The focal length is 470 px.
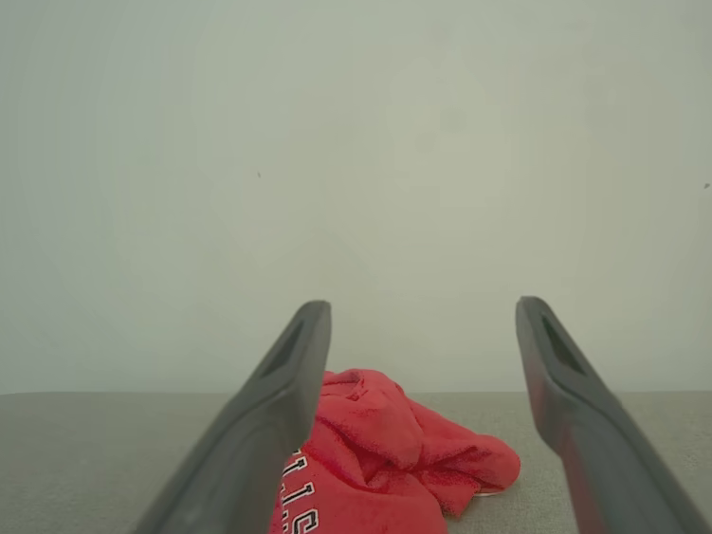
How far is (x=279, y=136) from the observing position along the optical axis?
65.0cm

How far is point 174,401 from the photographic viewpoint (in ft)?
1.787

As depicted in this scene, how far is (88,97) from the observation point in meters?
0.720

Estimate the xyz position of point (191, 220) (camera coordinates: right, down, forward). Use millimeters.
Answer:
(-227, -64, 711)

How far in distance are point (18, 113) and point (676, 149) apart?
2.963 ft

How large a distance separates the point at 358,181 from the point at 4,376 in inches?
28.00

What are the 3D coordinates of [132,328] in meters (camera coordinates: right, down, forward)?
(-0.338, 0.097, 0.775)

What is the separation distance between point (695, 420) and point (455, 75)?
1.533ft

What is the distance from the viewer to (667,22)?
19.39 inches

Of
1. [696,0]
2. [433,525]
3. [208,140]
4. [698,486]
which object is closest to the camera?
[433,525]

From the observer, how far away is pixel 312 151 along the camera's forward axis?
2.101 ft

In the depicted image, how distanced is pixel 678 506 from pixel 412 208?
0.574 m

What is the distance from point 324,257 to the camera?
66.2cm

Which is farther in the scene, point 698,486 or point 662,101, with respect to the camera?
point 662,101

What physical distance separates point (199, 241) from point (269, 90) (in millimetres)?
232

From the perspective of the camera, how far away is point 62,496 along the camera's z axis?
38.1cm

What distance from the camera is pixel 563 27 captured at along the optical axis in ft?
1.732

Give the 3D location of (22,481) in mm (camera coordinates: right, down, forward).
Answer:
(-274, 178, 413)

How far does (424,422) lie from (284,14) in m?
0.535

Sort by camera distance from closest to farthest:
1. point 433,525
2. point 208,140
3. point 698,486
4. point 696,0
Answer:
point 433,525, point 698,486, point 696,0, point 208,140

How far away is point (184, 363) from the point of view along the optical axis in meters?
0.759

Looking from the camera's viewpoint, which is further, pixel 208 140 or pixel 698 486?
pixel 208 140
